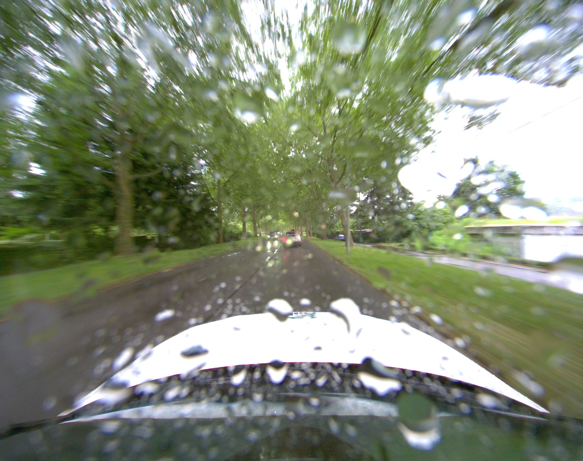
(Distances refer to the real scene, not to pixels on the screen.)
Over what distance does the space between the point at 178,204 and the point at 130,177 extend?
12.2 meters

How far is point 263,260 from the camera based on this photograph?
1182cm

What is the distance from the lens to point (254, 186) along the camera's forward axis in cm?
2768

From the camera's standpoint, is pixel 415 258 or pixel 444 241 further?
pixel 444 241

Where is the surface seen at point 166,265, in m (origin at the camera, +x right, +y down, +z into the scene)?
(-5.62, 1.53, 9.46)

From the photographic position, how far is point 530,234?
1536 cm

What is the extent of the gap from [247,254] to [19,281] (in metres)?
10.4

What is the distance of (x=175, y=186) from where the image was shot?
25.0 m

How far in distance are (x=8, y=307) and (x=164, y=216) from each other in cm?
1914

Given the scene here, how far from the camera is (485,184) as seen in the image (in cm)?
3540

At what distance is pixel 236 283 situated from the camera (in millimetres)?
6615

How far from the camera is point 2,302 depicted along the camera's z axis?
4441mm

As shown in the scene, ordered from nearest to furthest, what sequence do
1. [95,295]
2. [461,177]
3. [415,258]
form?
[95,295], [415,258], [461,177]

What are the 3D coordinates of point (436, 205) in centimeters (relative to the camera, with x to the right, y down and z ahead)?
(2066, -338, 3210)

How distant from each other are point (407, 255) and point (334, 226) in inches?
1941

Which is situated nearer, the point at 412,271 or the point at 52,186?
the point at 412,271

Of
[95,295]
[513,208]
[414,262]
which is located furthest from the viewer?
[513,208]

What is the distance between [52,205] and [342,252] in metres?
20.5

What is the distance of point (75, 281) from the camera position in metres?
6.49

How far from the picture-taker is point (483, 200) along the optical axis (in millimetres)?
34713

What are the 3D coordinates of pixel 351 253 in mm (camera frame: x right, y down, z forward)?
(3300, 1407, 12934)

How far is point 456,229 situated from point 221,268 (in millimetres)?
23633
